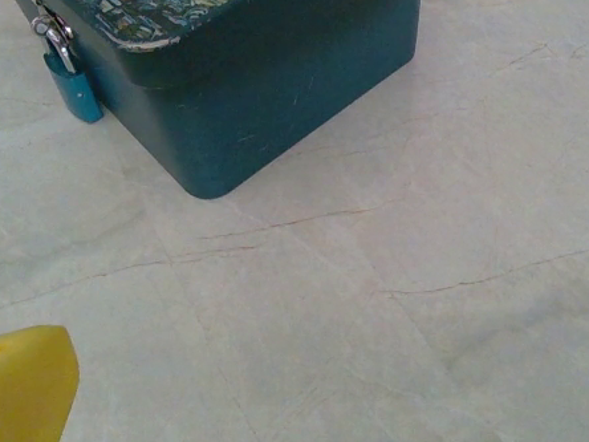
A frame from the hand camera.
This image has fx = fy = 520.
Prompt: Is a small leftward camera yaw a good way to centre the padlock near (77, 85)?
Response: yes

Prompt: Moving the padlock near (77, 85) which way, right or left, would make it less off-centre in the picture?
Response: right

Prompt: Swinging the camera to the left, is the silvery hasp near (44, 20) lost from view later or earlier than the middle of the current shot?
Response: later

